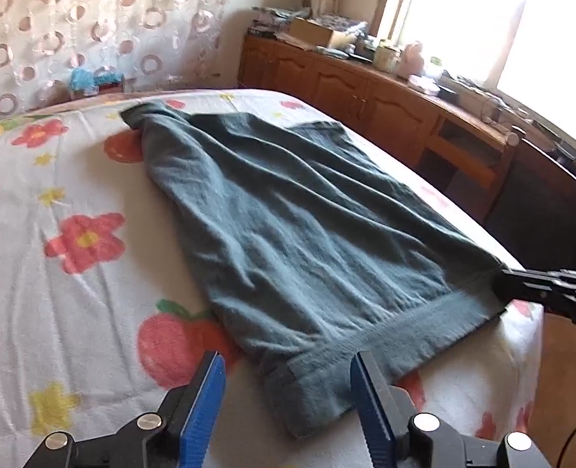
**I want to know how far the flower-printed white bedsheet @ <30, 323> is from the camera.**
approx. 11.8cm

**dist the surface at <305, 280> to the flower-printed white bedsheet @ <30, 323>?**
approx. 14.4cm

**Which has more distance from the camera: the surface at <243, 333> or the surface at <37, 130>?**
the surface at <37, 130>

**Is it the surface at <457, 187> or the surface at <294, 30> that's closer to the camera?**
the surface at <457, 187>

